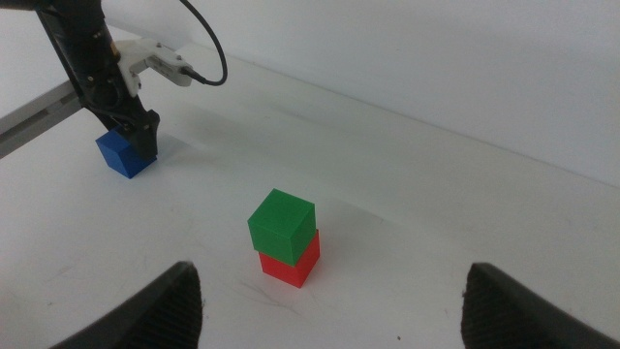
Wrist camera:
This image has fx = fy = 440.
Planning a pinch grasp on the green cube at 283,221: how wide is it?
7 cm.
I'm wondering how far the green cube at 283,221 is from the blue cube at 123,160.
28 cm.
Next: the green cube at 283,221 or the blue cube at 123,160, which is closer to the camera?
The green cube.
